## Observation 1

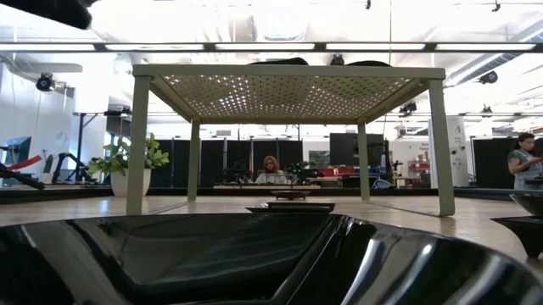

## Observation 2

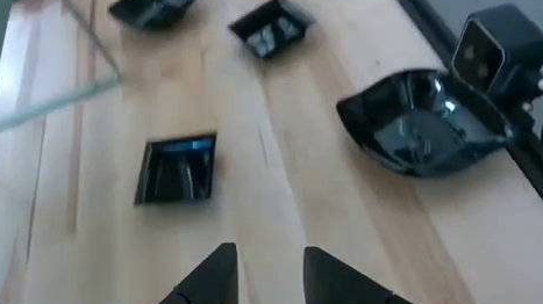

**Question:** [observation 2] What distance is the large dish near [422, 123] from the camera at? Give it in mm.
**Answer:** 252

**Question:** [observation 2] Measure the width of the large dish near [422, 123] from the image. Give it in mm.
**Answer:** 77

